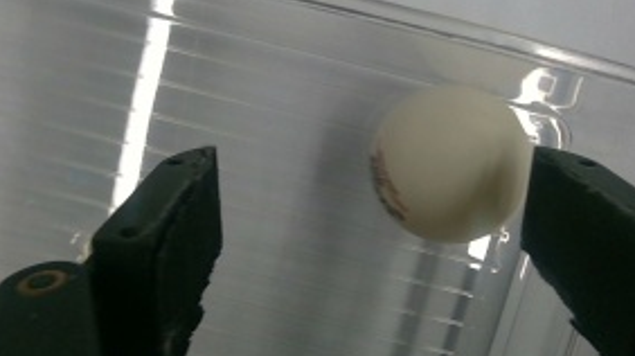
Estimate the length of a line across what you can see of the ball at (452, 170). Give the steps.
True span ≈ 3.8 cm
Endpoints: (452, 86), (452, 242)
Span in pixels = 242 - 86 = 156 px
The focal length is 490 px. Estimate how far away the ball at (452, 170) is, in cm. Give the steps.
Depth = focal length × true span / span in pixels = 490 × 3.8 / 156 = 11.9 cm
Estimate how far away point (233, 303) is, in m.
0.163
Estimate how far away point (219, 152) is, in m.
0.155
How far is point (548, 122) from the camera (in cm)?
15.4
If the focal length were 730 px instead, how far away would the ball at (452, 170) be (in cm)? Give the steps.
Depth = focal length × true span / span in pixels = 730 × 3.8 / 156 = 17.8 cm
